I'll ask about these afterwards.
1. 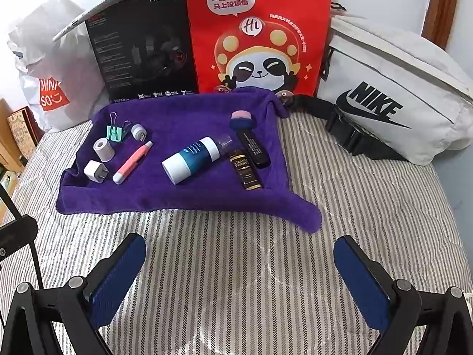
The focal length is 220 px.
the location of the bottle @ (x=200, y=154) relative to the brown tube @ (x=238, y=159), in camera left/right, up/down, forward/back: 5.1 centimeters left, 0.6 centimeters up and 2.0 centimeters back
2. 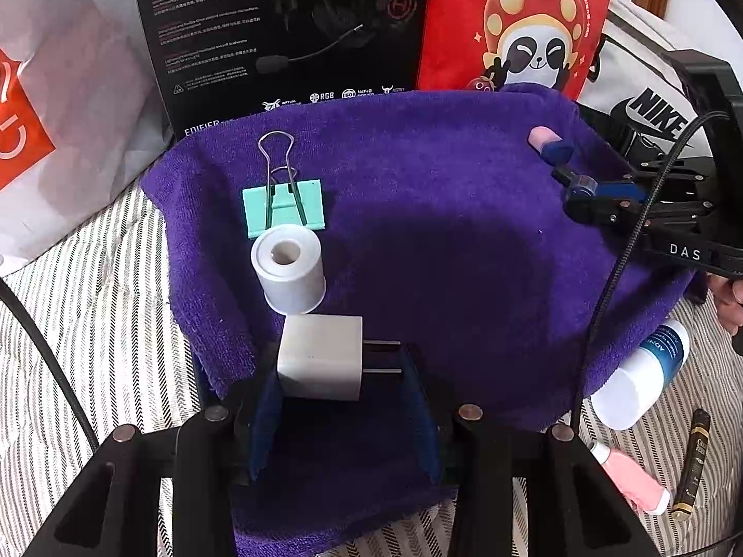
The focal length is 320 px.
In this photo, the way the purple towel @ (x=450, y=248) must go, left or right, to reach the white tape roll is left.
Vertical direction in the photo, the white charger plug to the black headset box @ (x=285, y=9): up.
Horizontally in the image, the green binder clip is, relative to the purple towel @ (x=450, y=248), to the left.
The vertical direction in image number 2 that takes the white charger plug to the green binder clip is up.
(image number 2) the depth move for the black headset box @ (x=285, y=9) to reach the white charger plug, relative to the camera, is closer
